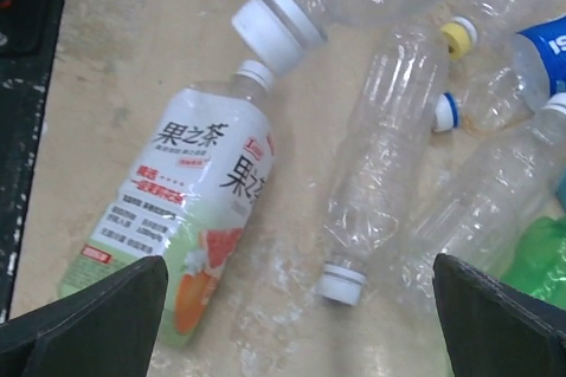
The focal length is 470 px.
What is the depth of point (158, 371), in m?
0.330
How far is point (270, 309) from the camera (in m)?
0.344
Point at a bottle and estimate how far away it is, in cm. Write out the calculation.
Position in the image: (192, 187)
Edge pixels: (132, 166), (246, 222)
Size in the image = √((246 − 132)² + (222 − 166)²) = 127 px
Real size ≈ 8.6 cm
Distance = focal length × real size ÷ size in the image = 470 × 8.6 ÷ 127 = 31.8 cm
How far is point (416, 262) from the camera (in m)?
0.291
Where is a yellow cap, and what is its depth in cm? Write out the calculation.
Position in the image: (457, 33)
Edge pixels: (454, 21), (466, 54)
Size in the image = √((466 − 454)² + (54 − 21)²) = 35 px
Real size ≈ 2.9 cm
Distance = focal length × real size ÷ size in the image = 470 × 2.9 ÷ 35 = 38.9 cm
